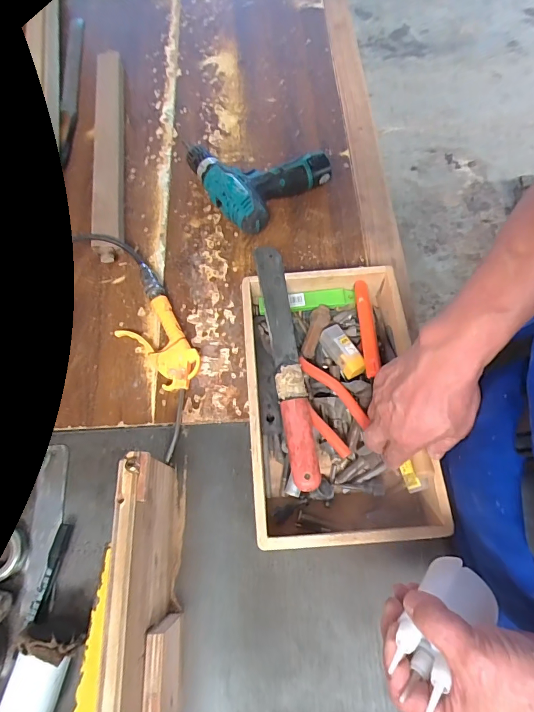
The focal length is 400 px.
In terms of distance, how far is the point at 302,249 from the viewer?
24.54 inches

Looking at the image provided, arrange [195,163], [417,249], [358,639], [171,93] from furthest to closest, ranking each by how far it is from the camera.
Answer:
[417,249] > [171,93] > [195,163] > [358,639]

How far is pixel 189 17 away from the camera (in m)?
0.902

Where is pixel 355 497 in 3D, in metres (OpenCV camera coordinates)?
(0.102, 0.163, 0.457)

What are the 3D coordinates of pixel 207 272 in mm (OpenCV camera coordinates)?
(-91, -129, 613)

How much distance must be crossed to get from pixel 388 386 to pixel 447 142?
2.275 m

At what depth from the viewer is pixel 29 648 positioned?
37.9 centimetres

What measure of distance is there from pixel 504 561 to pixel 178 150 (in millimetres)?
758

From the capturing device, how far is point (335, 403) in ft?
1.587

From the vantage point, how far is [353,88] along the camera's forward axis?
0.790 meters

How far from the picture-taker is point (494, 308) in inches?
12.34

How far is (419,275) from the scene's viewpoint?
1.660 meters

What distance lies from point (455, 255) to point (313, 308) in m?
1.421

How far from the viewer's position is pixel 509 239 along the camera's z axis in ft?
1.017

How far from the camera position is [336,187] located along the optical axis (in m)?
0.677

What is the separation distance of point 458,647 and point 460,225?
6.129 feet

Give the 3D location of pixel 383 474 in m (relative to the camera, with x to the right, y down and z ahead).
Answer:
(0.137, 0.140, 0.465)

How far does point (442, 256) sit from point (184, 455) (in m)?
1.568

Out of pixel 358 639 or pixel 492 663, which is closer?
pixel 492 663

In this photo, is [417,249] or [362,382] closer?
[362,382]

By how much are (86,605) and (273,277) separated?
0.439 m

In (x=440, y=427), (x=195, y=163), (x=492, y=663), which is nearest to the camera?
(x=492, y=663)

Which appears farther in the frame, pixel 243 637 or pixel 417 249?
pixel 417 249
